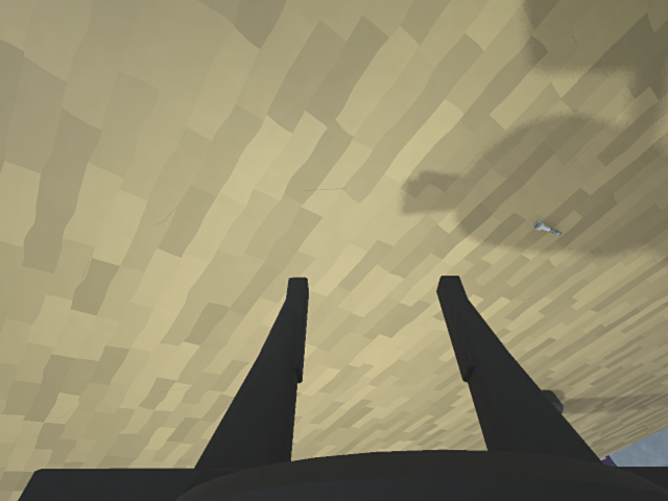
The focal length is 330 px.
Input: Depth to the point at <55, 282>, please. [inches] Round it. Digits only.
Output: 7
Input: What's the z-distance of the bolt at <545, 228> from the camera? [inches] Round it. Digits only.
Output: 9
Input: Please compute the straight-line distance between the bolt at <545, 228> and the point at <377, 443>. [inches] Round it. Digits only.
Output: 13
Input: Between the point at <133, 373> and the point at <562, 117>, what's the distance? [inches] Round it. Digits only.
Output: 13
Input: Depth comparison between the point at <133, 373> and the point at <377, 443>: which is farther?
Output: point at <377, 443>
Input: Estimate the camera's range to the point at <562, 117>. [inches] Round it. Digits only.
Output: 7
